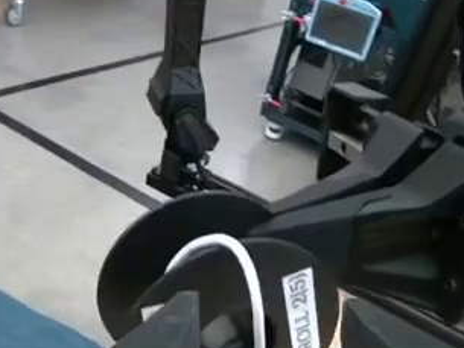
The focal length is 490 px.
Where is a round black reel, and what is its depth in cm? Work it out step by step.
Pixel: (203, 213)
Edges: (97, 305), (233, 194)
Span in pixels = √((233 − 97)² + (305 − 194)²) = 176 px
Real span ≈ 5.4 cm
Distance = focal length × real span / span in pixels = 490 × 5.4 / 176 = 15.0 cm
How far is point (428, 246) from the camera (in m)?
0.173
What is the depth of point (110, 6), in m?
3.776
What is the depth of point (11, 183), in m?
1.858
